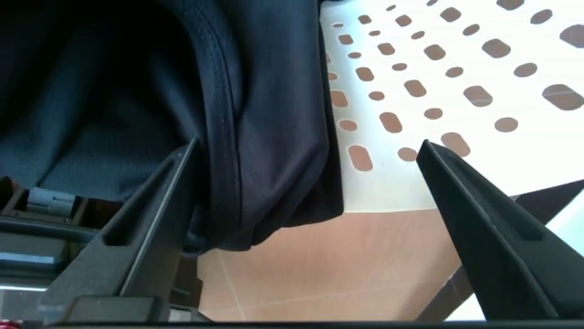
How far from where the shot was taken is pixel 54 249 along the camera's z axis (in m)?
0.32

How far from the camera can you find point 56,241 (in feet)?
1.06

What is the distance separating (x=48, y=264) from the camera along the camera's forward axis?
31.1 cm

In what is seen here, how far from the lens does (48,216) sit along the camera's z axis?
363mm

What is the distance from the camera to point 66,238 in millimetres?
336
